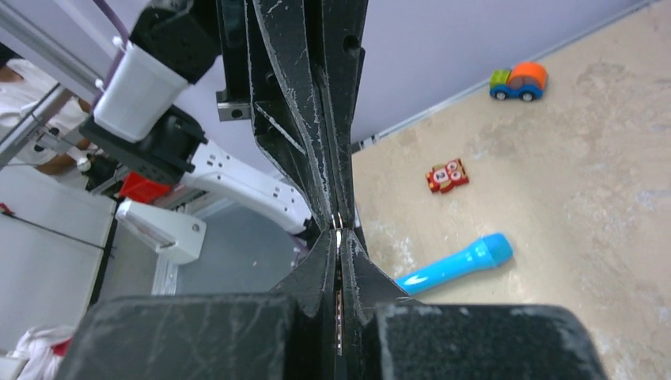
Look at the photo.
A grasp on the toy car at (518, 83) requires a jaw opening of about 6 cm.
